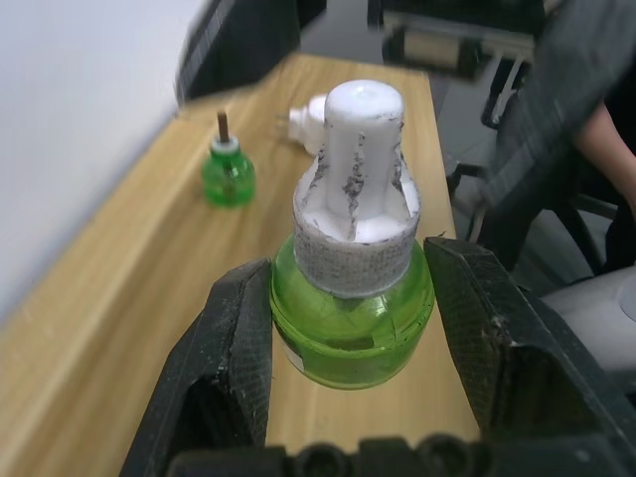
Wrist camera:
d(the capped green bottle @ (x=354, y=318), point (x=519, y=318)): 34 millimeters
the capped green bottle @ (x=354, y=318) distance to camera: 86 millimeters
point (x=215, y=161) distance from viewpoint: 290 millimeters
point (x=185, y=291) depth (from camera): 247 millimeters
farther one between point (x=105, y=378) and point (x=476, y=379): Point (x=105, y=378)
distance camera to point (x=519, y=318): 65 millimeters
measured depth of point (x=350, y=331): 86 millimeters
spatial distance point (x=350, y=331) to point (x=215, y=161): 233 millimeters
